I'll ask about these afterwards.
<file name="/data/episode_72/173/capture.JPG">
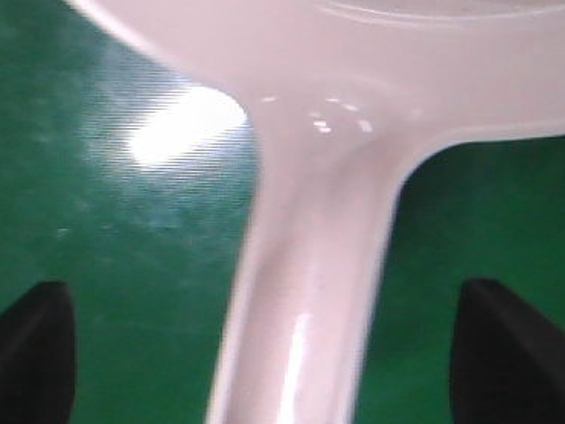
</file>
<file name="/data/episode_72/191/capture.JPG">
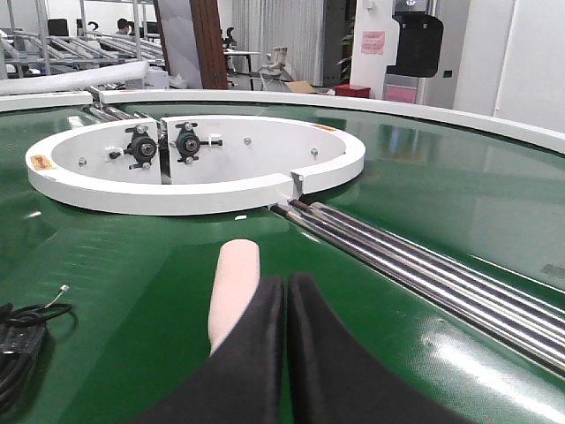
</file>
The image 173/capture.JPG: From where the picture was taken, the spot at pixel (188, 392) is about 26.8 centimeters away.
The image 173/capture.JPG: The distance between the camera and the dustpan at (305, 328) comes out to 15.9 centimeters.
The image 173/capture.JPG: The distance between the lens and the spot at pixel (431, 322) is 24.1 centimeters.
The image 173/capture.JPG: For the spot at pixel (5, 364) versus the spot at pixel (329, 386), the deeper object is the spot at pixel (329, 386).
